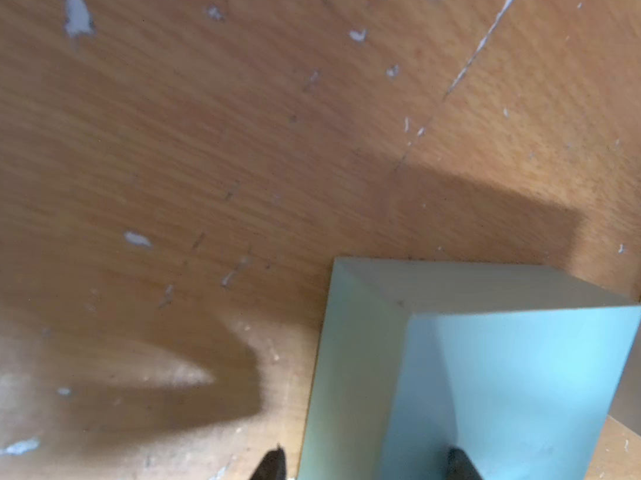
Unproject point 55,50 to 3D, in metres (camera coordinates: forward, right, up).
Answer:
(0.071, -0.045, 0.031)

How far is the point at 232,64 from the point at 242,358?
0.216 ft

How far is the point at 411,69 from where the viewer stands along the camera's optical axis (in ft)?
0.33

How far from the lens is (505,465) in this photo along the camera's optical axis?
10.3 centimetres

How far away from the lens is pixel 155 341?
9.3 cm

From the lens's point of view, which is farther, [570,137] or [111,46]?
[570,137]

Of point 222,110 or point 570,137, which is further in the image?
point 570,137

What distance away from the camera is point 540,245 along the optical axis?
0.464 feet

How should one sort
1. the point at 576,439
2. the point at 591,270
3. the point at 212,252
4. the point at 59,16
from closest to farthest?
the point at 59,16 < the point at 212,252 < the point at 576,439 < the point at 591,270

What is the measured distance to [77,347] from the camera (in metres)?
0.09

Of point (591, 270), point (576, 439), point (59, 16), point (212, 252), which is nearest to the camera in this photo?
point (59, 16)

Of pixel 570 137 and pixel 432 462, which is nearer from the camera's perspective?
pixel 432 462

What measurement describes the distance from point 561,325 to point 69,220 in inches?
4.52

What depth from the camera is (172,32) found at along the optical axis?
77 millimetres

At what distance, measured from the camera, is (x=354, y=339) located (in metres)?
0.09

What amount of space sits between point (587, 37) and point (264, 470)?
151 millimetres

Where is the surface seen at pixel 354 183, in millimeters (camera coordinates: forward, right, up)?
(102, 9, 14)

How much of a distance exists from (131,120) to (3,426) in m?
0.06

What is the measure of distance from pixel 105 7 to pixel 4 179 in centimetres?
3.3

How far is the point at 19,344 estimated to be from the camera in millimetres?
82

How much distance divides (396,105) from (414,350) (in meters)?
0.06

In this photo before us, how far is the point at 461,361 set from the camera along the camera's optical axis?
85 millimetres

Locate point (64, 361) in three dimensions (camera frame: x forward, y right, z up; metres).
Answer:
(0.086, -0.053, -0.024)
